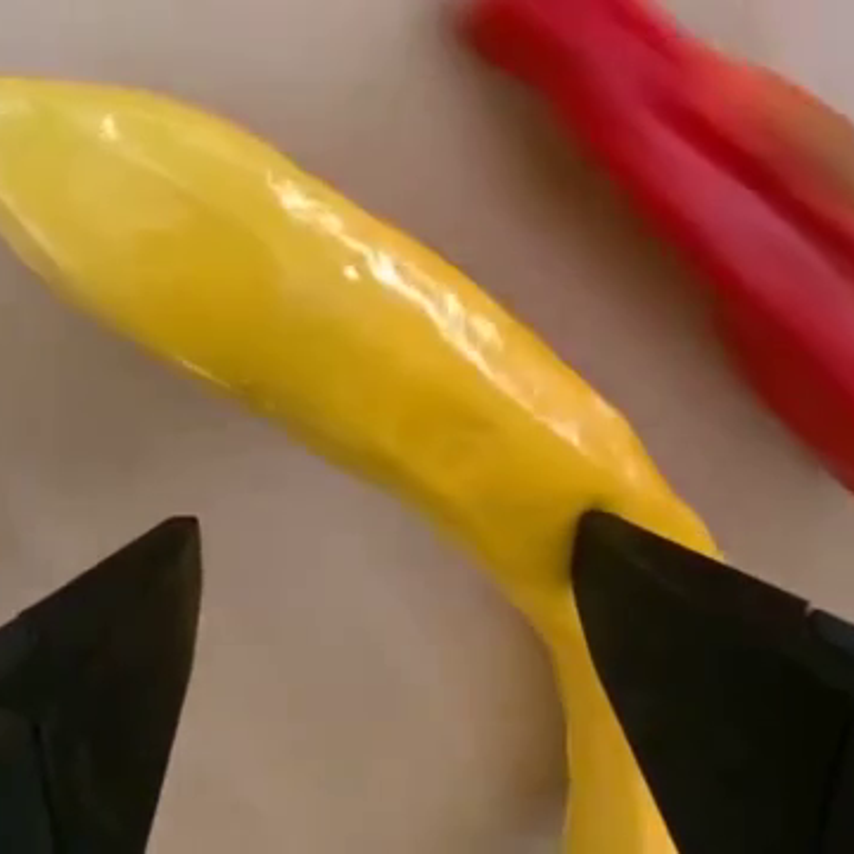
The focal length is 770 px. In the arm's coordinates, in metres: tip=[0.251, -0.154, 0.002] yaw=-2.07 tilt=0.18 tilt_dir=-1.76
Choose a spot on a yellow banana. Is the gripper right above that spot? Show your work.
Yellow banana: pixel (326, 333)
Where the gripper would land: (349, 476)
Error right in the picture ≈ -0.008 m
Error up in the picture ≈ 0.030 m
Picture right, in the arm's axes = (cos(yaw), sin(yaw)) = (cos(-2.07), sin(-2.07)) = (-0.479, -0.878)
Picture up, in the arm's axes = (-sin(yaw), cos(yaw)) = (0.878, -0.479)
Move = error right · picture right + error up · picture up = -0.008 · (-0.479, -0.878) + 0.030 · (0.878, -0.479) = (0.030, -0.007) m
Goal = tip + move = (0.251, -0.154) + (0.030, -0.007) = (0.281, -0.161) m
Distance to move = √(0.030² + (-0.007)²) = 0.031 m
Lined up (within 0.02 m)? 0.031 ≥ 0.02, so no
